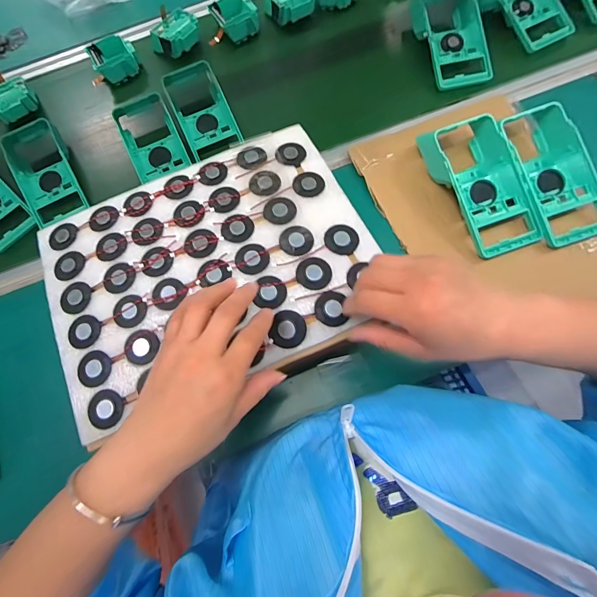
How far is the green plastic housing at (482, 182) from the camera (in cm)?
43.2
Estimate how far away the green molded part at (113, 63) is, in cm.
63.9
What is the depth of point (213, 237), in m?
0.337
